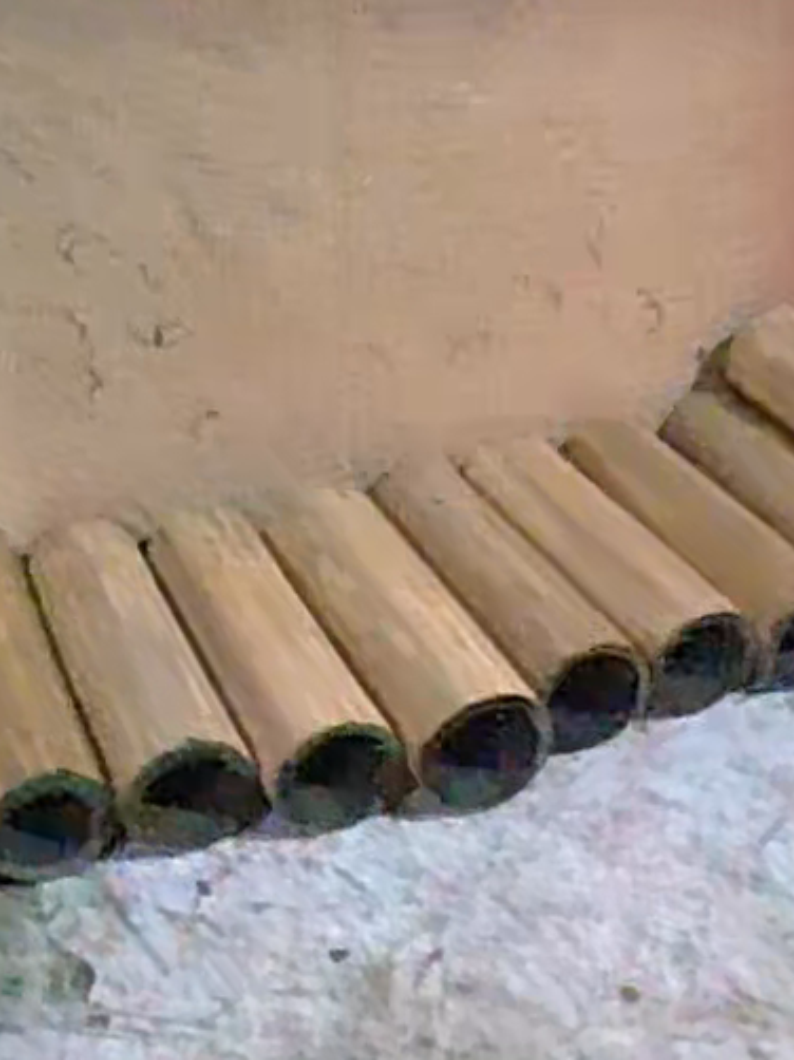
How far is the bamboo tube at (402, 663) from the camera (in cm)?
64.4
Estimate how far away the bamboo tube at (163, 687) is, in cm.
62.1
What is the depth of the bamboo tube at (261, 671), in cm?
62.3
